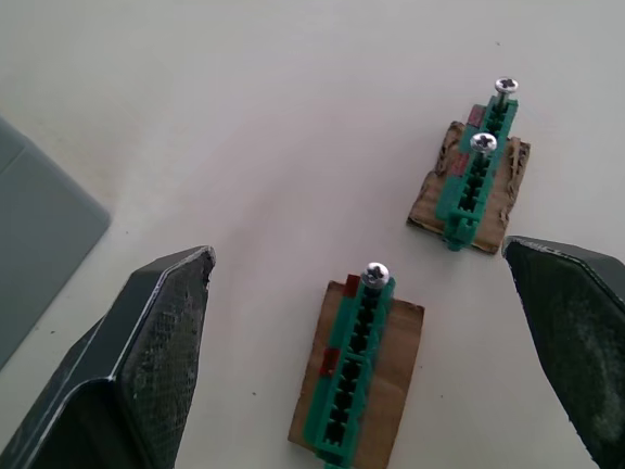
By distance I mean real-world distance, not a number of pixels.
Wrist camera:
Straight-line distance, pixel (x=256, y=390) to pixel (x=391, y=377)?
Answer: 0.036 m.
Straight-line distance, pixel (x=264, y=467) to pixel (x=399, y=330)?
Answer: 0.049 m.
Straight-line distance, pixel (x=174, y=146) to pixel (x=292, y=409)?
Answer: 0.096 m.
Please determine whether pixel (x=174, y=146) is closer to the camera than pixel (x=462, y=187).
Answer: No.
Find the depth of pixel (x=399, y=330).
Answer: 0.109 m.
